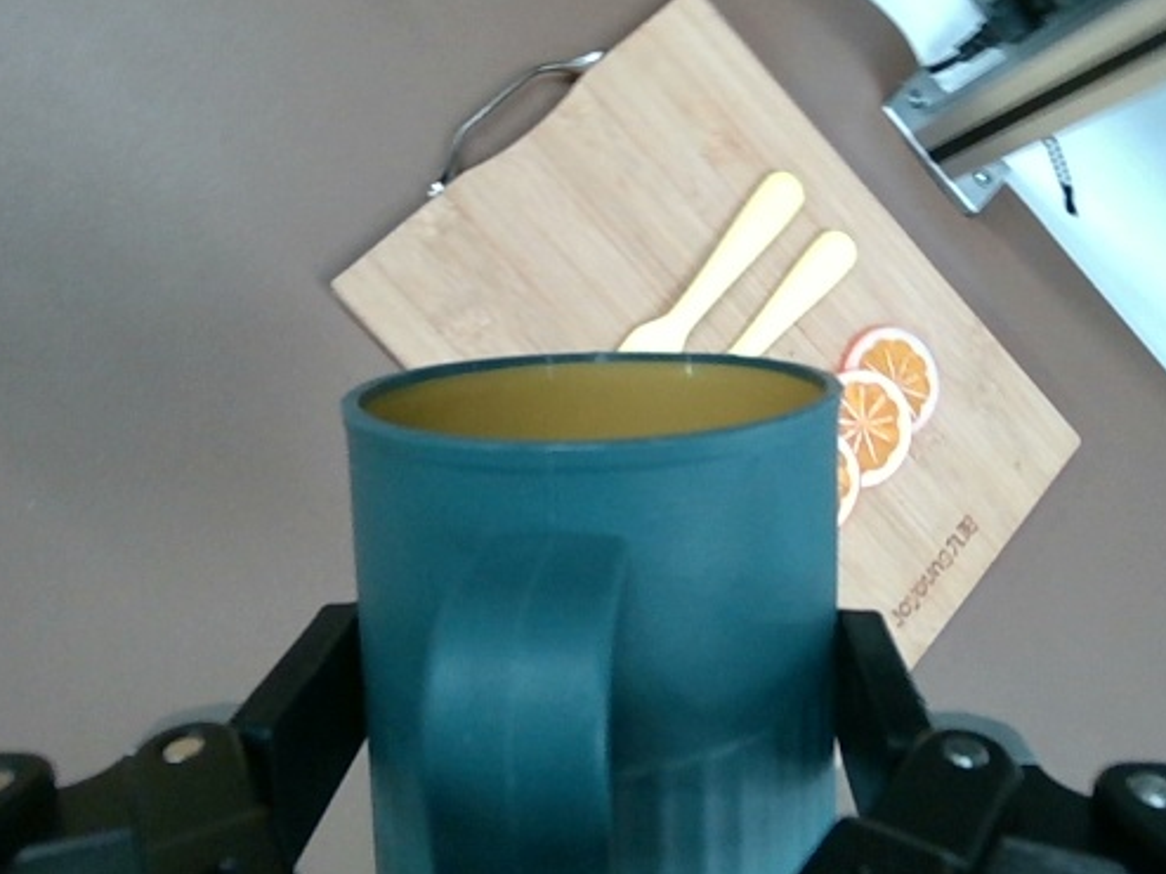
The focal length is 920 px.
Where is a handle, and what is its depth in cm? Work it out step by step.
Pixel: (522, 636)
Edge pixels: (423, 704), (606, 713)
Apparent span = sqrt((606 - 423)^2 + (713 - 704)^2) = 183 px
Real span: about 1.9 cm
Depth = focal length * real span / apparent span = 920 * 1.9 / 183 = 9.6 cm
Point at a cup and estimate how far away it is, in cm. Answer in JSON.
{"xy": [595, 535], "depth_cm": 10.8}
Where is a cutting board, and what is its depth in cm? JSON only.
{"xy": [570, 239], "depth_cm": 43.2}
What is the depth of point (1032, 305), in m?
0.532
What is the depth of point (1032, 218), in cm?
54.0
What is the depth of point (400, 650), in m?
0.121
